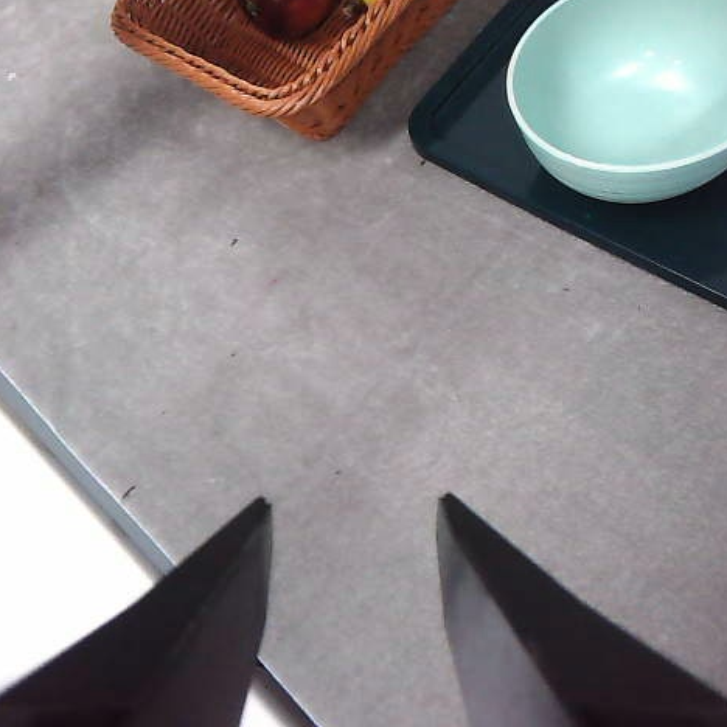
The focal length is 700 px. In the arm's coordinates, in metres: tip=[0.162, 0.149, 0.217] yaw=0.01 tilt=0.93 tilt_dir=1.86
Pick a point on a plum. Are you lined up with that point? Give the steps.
Plum: pixel (289, 5)
Going straight down, the gripper lands at: (515, 652)
Error right in the picture: about -0.092 m
Error up in the picture: about 0.370 m
Picture right, in the arm's axes = (cos(yaw), sin(yaw)) = (cos(0.01), sin(0.01)) = (1.000, 0.010)
Picture up, in the arm's axes = (-sin(yaw), cos(yaw)) = (-0.010, 1.000)
Move = error right * picture right + error up * picture up = -0.092 * (1.000, 0.010) + 0.370 * (-0.010, 1.000) = (-0.096, 0.369) m
New position = tip + move = (0.162, 0.149) + (-0.096, 0.369) = (0.066, 0.518) m
Length of the move = sqrt((-0.096)^2 + 0.369^2) = 0.381 m
Lined up (within 0.02 m)? 0.381 >= 0.02, so no
